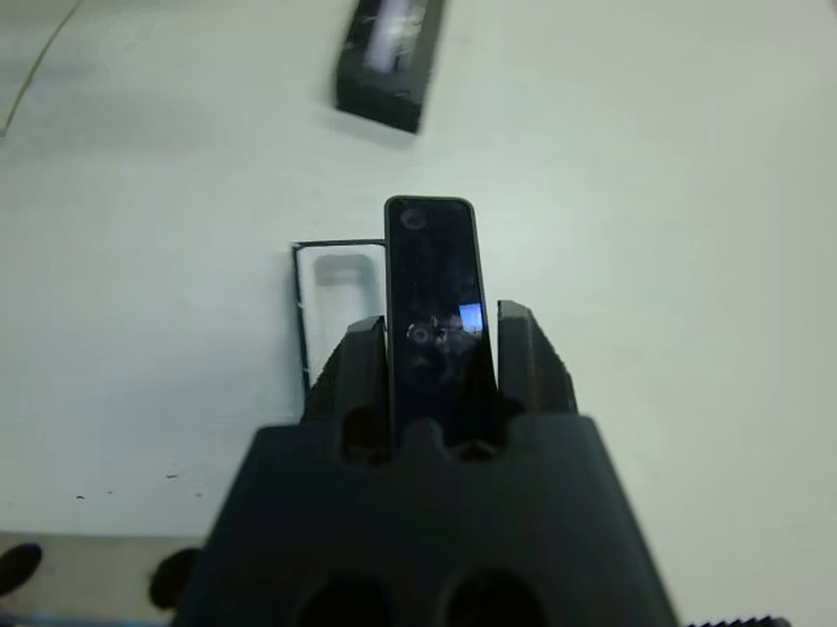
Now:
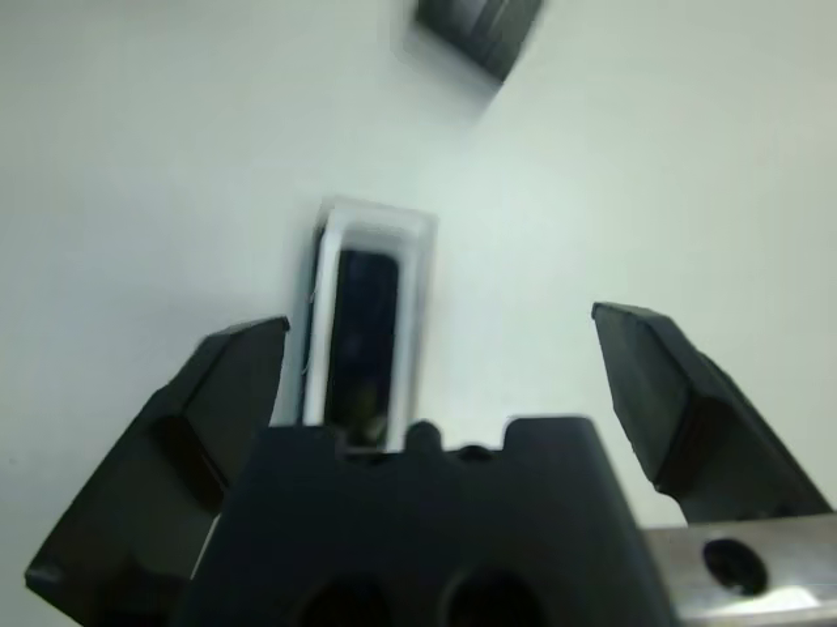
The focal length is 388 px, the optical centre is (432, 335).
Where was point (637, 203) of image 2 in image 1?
[573, 182]
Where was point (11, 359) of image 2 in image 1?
[46, 426]
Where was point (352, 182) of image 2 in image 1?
[316, 217]
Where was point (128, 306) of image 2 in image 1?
[142, 359]
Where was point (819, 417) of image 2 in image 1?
[807, 337]
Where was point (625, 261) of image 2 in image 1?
[576, 234]
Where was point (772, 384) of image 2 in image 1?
[749, 315]
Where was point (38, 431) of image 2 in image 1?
[78, 485]
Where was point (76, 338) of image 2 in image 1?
[101, 396]
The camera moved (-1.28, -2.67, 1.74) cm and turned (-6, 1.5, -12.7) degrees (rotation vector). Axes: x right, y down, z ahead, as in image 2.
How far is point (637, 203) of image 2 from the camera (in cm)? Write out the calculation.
Same point in image 1: (573, 182)
Lens distortion: small
With the camera's turn undone = (573, 182) rotated by (6, -1.5, 12.7) degrees = (603, 171)
Disparity in x = 603 − 637 = -34 px
Pixels from centre = 603 − 432 = 171 px
Depth = (focal length × move right − pixels from centre × move ahead) / disparity = (388 × (-1.28) − 171 × 1.74) / (-34) = (-496.64 − 297.54) / (-34) = -794.18 / (-34) = 23.4 cm
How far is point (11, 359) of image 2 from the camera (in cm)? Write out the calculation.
Same point in image 1: (46, 426)
Lens distortion: too large to triangulate
Depth by eye ≈ 15.3 cm
